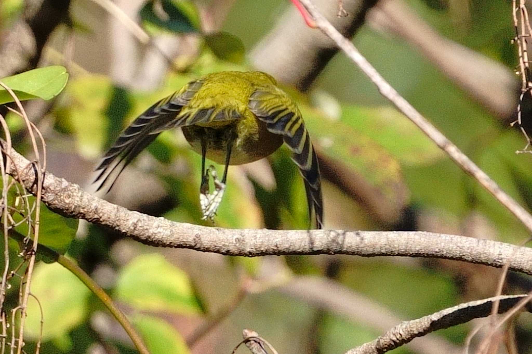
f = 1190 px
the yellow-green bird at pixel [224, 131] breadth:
8.2 centimeters
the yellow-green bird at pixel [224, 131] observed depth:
55.0 centimeters
